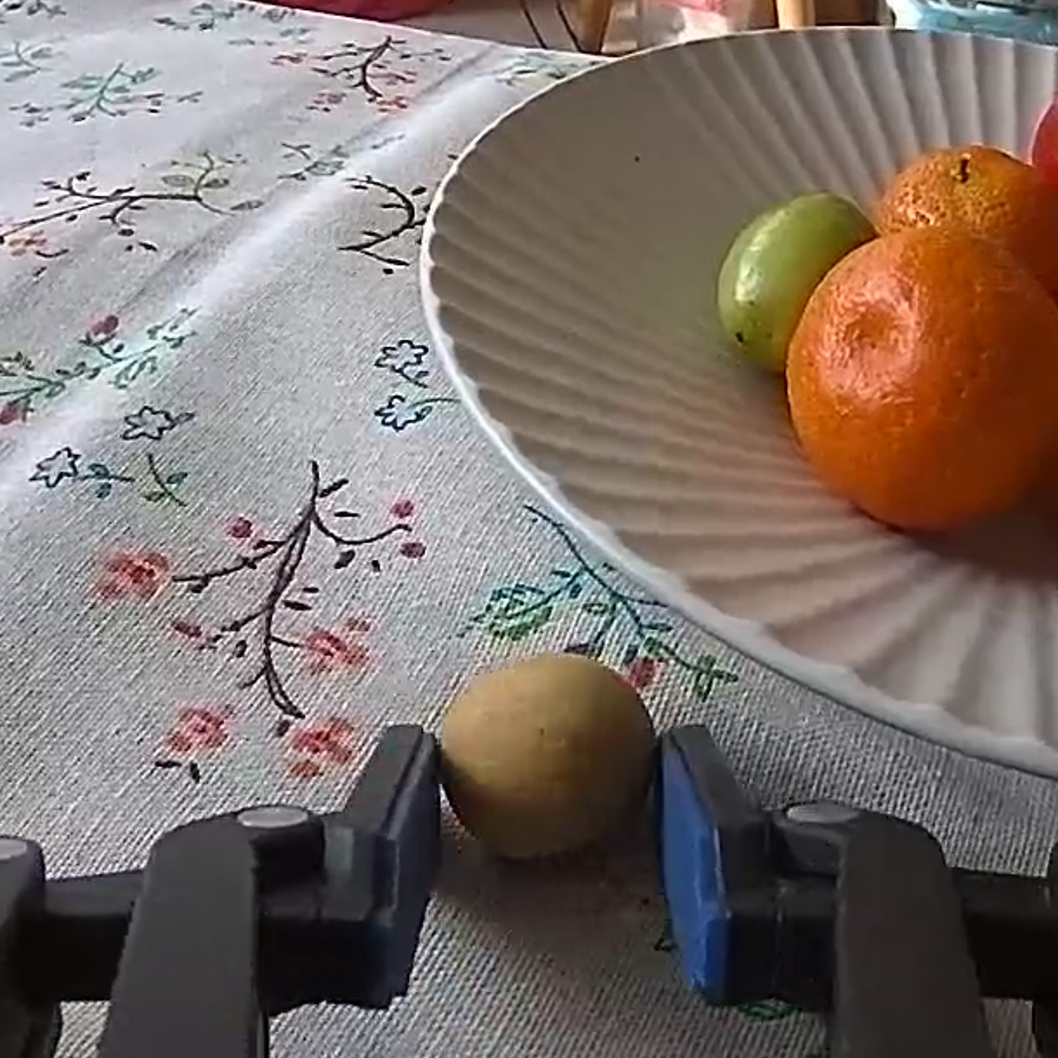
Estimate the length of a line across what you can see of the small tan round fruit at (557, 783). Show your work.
Real size ~ 2.3 cm
Endpoints: (517, 662), (581, 853)
Apparent size = sqrt((581 - 517)**2 + (853 - 662)**2) = 201 px
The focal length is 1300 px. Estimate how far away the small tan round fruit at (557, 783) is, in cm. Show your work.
Distance from the camera = focal length * real size / apparent size = 1300 * 2.3 / 201 = 14.9 cm
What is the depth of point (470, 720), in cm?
14.3
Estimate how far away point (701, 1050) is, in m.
0.13
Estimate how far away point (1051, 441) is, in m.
0.17
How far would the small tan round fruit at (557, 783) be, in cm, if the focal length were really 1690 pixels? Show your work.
Distance from the camera = focal length * real size / apparent size = 1690 * 2.3 / 201 = 19.3 cm
